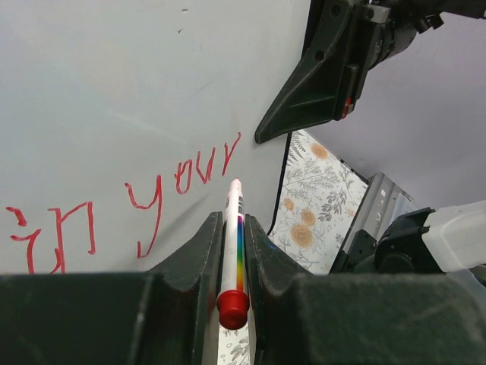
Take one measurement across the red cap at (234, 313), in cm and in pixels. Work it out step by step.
Actual size ≈ 1.1 cm
Opposite edges: (230, 291), (237, 329)
Apparent size = √((237 − 230)² + (329 − 291)²) = 39 px
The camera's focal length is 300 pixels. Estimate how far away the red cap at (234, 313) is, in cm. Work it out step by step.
Distance from the camera = focal length × actual size ÷ apparent size = 300 × 1.1 ÷ 39 = 8.5 cm
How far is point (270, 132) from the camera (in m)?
0.249
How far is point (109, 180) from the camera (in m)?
0.170
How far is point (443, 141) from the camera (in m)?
0.553
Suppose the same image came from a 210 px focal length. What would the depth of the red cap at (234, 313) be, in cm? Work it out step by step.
Distance from the camera = focal length × actual size ÷ apparent size = 210 × 1.1 ÷ 39 = 5.9 cm
